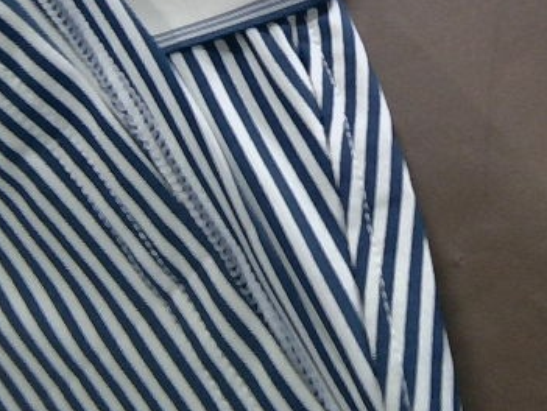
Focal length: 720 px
[request] How far is the surface at (x=28, y=78) to the surface at (x=293, y=256)?
[reply] 8.9 cm.
[request] what depth is the surface at (x=499, y=254) at
[reply] 18.2 cm.
[request] Find the depth of the surface at (x=162, y=332).
[reply] 19.6 cm.
[request] What's the z-distance of the surface at (x=137, y=235) from the camera?
[reply] 20.0 cm.
[request] What's the range from the camera to the surface at (x=250, y=44)?
[reply] 19.5 cm.
[request] Estimate depth: the surface at (x=381, y=178).
[reply] 18.4 cm.
[request] how far away is the surface at (x=28, y=78) from the camera in this shot
[reply] 20.5 cm.
